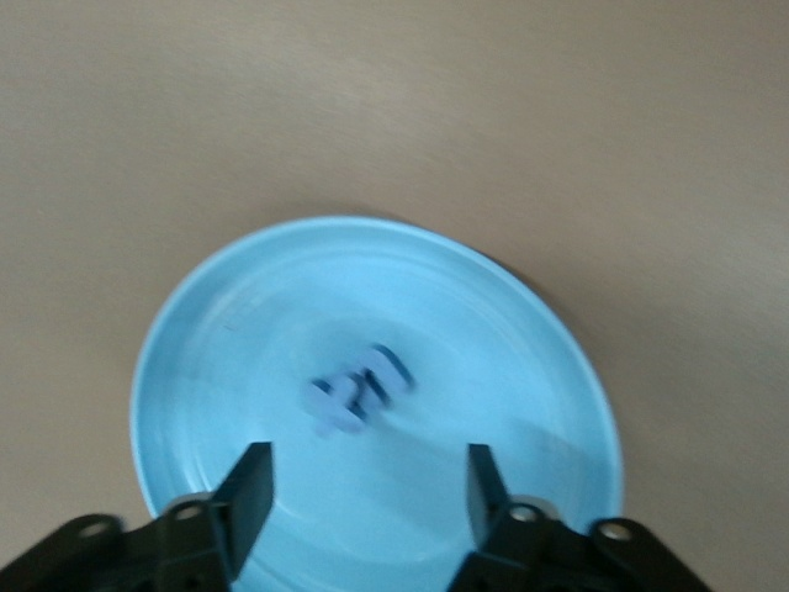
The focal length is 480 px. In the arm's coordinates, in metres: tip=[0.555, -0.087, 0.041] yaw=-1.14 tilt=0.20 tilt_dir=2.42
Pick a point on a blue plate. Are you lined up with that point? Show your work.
Blue plate: pixel (286, 305)
Spot straight below the gripper: (391, 432)
Gap right in the image ≈ -0.043 m
Gap up in the image ≈ 0.055 m
Image right, in the arm's axes = (cos(yaw), sin(yaw)) = (cos(-1.14), sin(-1.14)) = (0.418, -0.909)
Image up, in the arm's axes = (-sin(yaw), cos(yaw)) = (0.909, 0.418)
Move = gap right · image right + gap up · image up = -0.043 · (0.418, -0.909) + 0.055 · (0.909, 0.418) = (0.032, 0.062) m
New position = tip + move = (0.555, -0.087) + (0.032, 0.062) = (0.587, -0.025) m
Distance to move = √(0.032² + 0.062²) = 0.070 m
Lined up (within 0.02 m)? 0.070 ≥ 0.02, so no
